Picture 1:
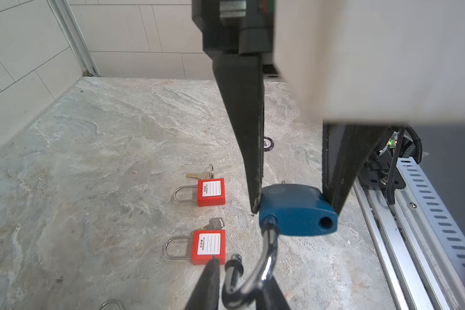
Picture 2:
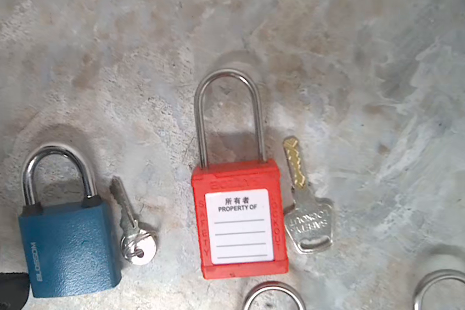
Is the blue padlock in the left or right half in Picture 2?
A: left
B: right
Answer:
A
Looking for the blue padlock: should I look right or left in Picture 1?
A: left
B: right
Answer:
B
